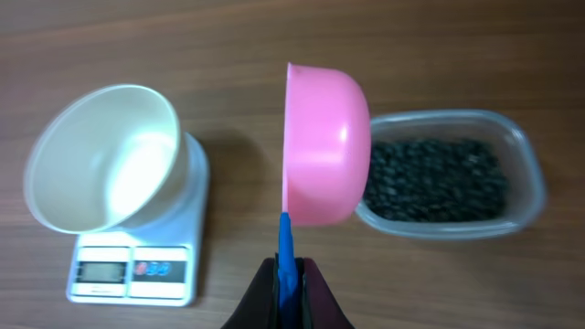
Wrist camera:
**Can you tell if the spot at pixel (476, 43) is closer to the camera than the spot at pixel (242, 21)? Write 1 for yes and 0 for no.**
1

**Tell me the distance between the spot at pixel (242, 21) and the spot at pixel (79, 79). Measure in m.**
0.297 m

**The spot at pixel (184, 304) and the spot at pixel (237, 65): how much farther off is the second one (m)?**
0.138 m

